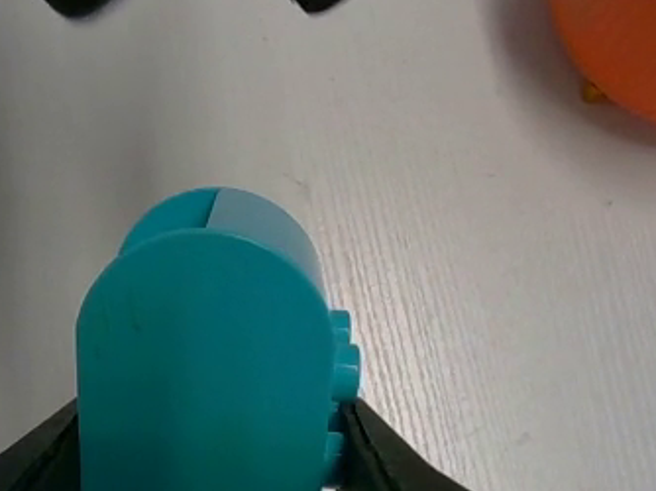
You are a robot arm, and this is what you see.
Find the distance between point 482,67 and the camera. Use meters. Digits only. 0.372
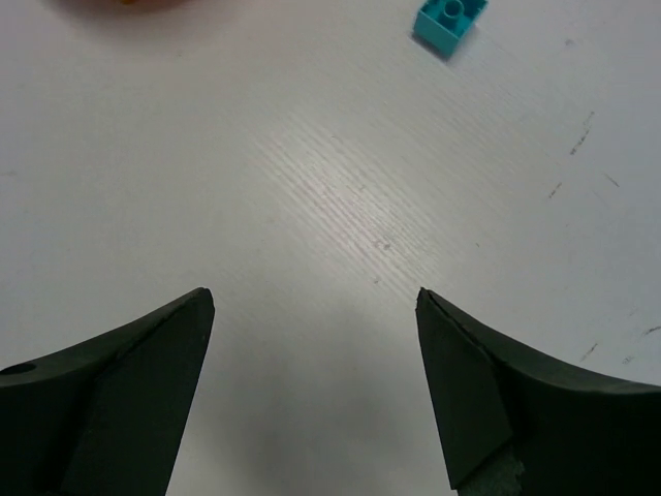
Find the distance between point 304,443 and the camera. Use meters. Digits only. 0.249
